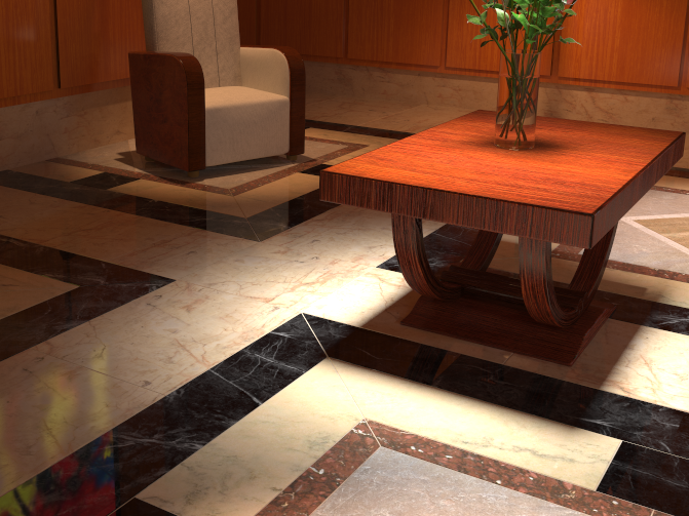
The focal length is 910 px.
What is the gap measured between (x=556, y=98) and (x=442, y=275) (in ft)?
11.8

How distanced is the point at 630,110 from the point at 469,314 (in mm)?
3652

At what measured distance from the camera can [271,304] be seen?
2.93 m

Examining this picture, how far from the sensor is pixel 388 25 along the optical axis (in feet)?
21.5

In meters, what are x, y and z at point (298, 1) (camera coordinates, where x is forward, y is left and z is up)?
(6.86, 0.35, 1.98)

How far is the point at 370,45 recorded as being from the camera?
6676 millimetres

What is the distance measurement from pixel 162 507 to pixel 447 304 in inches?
49.2

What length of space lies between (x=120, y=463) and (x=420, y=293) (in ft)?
3.59

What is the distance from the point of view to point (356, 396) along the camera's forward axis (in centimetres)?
237

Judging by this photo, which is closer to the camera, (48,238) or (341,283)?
(341,283)

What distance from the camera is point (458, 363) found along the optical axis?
8.45 ft

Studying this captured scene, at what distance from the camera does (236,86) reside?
476cm

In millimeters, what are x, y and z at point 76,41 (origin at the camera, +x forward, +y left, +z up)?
(4655, 1413, 1139)

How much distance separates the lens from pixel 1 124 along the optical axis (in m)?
4.39

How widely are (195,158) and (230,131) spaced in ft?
0.76

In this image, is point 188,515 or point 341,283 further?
point 341,283

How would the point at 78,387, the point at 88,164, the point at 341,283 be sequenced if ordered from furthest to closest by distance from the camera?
the point at 88,164
the point at 341,283
the point at 78,387

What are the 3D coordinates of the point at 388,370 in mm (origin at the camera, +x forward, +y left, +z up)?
(2518, -118, -304)

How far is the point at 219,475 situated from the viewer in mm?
2010

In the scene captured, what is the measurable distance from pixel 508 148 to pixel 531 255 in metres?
0.48

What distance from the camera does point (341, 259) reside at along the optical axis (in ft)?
11.0

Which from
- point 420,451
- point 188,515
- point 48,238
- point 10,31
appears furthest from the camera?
point 10,31

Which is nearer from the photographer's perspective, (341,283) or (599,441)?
(599,441)
